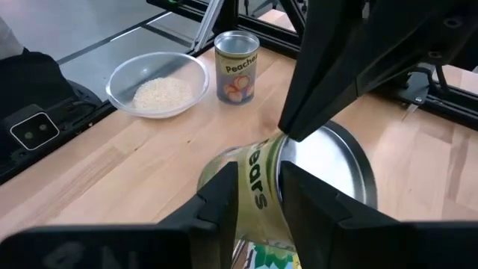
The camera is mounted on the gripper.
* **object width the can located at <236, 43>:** 6 cm
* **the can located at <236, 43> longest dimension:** 11 cm
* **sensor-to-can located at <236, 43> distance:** 36 cm
